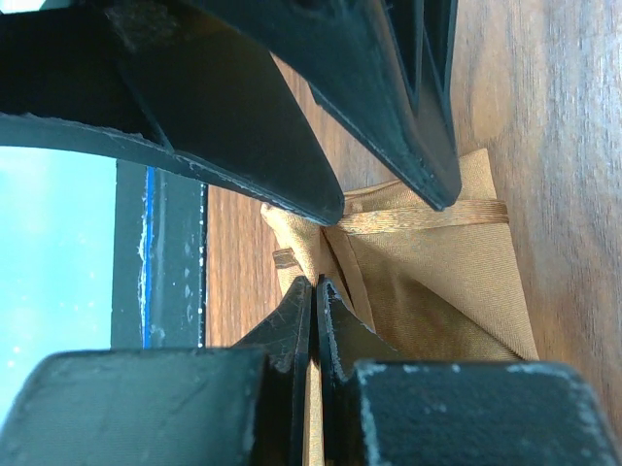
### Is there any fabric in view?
Yes, there is.

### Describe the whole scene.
A brown, wood-grain surface has a folded tan cloth with hemmed edges lying on it. Dark gripper parts reach in from the top and bottom of the view, with part of the cloth bunched up between them. On the left is a pale turquoise area with a dark border that has a thin blue line along it.

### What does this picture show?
A robot's or hand-held gripper's dark jaws are over a folded piece of tan cloth on a wood-grain surface.

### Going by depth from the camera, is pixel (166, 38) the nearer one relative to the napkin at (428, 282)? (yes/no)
yes

